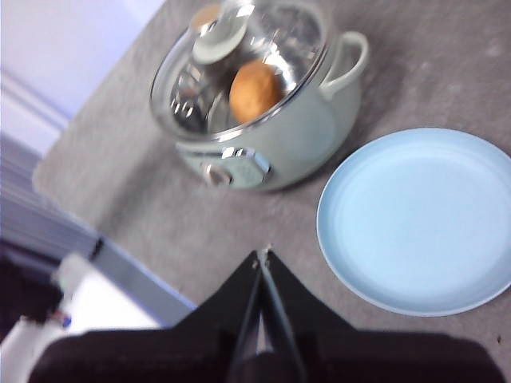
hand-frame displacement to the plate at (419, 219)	Right: 16.2 cm, down: 8.9 cm, forward: 21.9 cm
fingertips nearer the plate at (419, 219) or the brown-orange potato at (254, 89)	The plate
